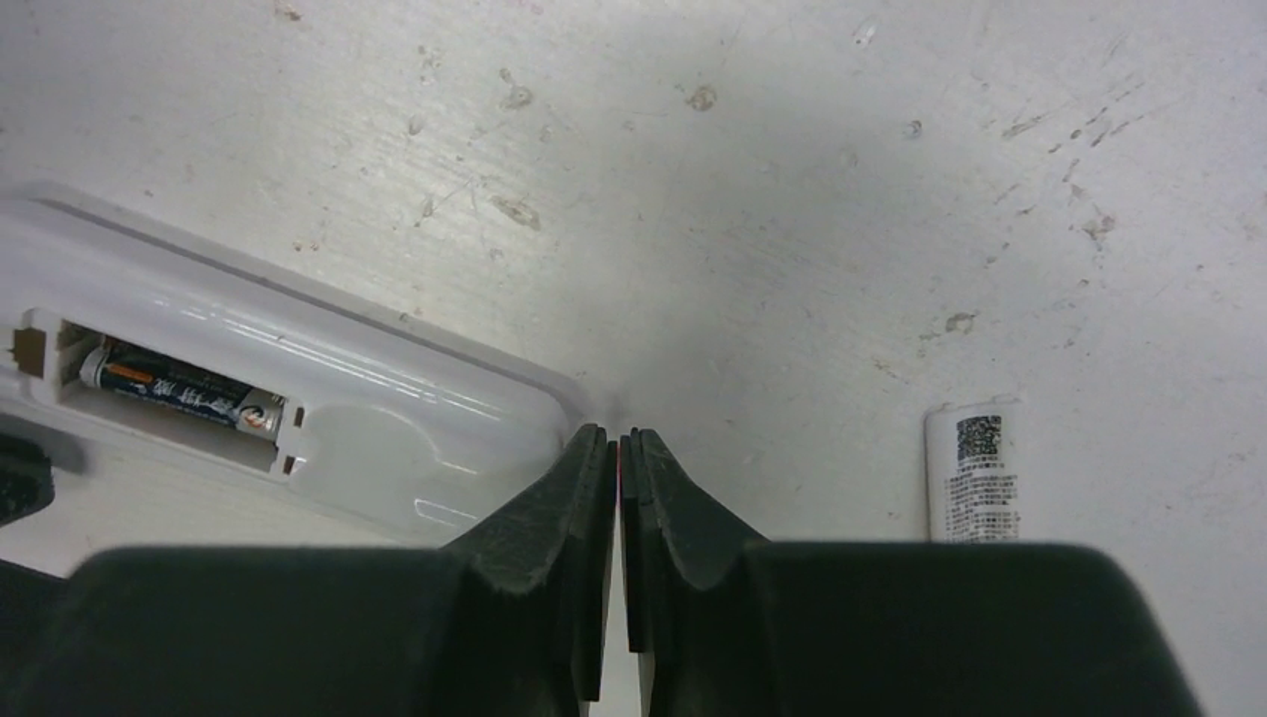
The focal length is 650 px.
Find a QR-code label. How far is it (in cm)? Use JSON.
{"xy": [974, 472], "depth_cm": 16.2}
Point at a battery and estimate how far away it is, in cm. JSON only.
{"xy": [178, 390], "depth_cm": 13.8}
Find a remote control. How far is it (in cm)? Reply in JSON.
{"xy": [375, 427], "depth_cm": 13.9}
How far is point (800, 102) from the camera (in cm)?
12.9
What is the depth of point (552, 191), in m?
0.138
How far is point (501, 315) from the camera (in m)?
0.150
